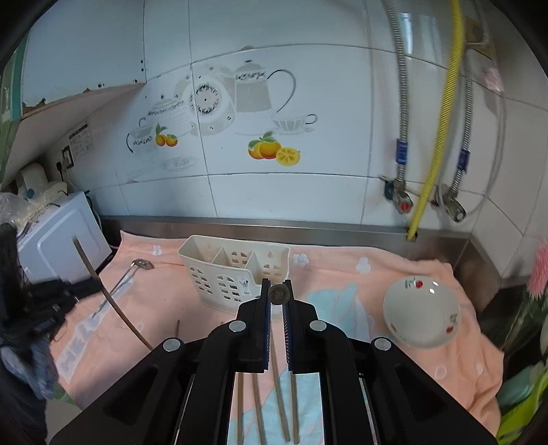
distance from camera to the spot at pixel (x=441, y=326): 29.0 cm
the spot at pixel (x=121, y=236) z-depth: 57.1 cm
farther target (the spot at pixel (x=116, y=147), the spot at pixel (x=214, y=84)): the spot at pixel (x=116, y=147)
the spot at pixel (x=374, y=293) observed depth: 40.8 cm
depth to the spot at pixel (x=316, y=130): 33.8 cm
